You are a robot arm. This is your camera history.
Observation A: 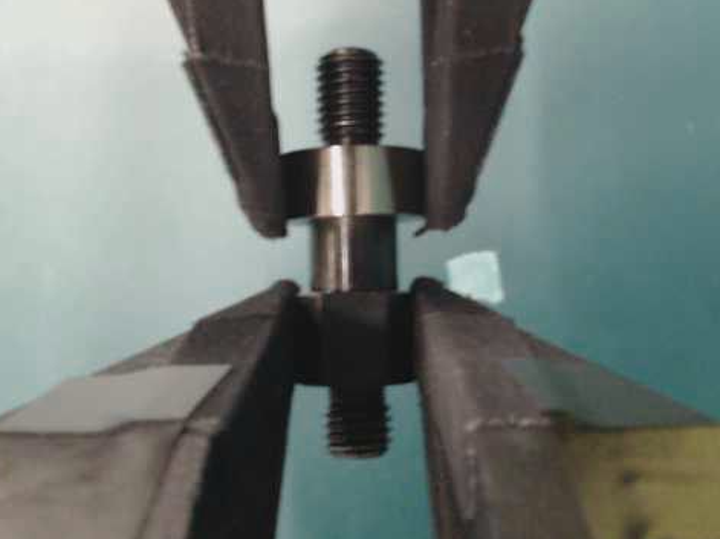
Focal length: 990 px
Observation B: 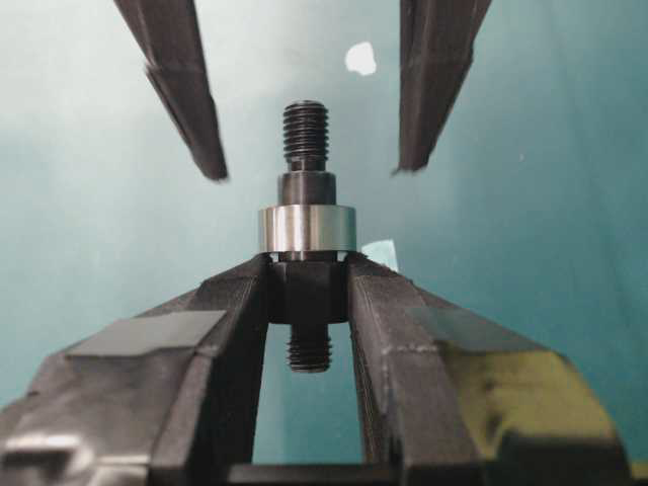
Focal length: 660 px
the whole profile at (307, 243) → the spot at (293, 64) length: 13.7 cm
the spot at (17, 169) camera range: 26.1 cm
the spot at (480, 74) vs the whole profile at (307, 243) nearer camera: the whole profile at (307, 243)
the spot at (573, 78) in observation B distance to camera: 25.5 cm
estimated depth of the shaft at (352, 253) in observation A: 15.3 cm
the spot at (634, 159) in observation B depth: 24.2 cm
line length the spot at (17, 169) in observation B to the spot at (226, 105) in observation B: 8.6 cm
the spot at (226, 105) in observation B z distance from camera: 26.6 cm
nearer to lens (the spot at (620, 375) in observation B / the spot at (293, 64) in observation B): the spot at (620, 375) in observation B
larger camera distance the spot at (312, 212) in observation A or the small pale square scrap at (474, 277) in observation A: the small pale square scrap at (474, 277) in observation A
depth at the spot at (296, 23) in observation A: 26.4 cm
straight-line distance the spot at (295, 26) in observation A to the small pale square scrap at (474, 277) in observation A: 8.4 cm
